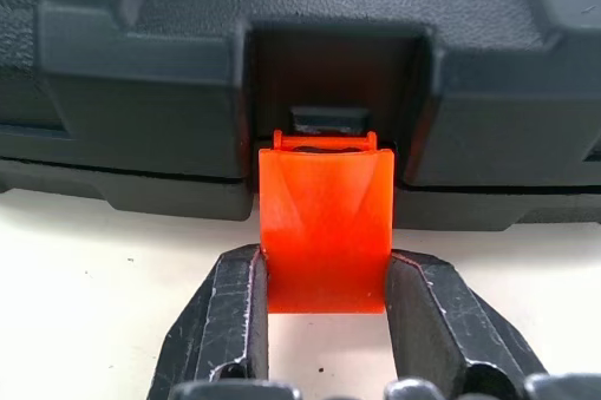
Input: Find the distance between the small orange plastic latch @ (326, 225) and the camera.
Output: approx. 9.6 cm
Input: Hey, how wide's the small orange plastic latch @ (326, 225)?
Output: approx. 2.8 cm
